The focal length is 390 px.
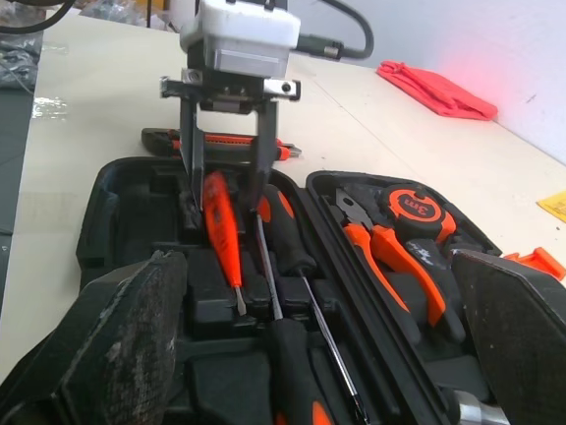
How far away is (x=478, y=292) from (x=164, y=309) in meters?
0.069

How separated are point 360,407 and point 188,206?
0.163m

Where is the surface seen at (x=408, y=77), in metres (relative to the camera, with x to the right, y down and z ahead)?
(0.255, -0.276, 0.787)

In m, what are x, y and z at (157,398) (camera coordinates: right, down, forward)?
(-0.024, 0.036, 0.073)

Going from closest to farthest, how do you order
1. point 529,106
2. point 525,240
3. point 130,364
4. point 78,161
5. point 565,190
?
1. point 130,364
2. point 78,161
3. point 525,240
4. point 565,190
5. point 529,106

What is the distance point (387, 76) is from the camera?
2.638ft

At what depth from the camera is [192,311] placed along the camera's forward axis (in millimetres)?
199

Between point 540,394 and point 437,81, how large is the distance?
0.837 metres

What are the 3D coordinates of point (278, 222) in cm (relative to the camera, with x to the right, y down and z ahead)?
(-0.3, 0.7, 26.3)

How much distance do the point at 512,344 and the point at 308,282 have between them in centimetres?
16.6

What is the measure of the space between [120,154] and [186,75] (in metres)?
0.123

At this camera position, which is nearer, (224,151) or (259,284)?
(259,284)

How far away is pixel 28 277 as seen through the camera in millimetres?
212

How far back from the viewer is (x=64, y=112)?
36.3 cm

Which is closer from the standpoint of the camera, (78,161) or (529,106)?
(78,161)

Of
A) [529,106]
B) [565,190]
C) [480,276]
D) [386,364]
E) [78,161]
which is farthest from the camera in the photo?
[529,106]

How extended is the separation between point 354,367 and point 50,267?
0.583 ft

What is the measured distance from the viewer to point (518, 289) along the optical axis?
7.0 cm

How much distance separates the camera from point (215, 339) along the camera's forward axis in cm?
19.8

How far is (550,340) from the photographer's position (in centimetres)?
6.1

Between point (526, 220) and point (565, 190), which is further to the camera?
point (565, 190)

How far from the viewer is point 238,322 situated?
0.202m

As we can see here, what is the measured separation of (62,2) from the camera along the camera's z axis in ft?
0.961
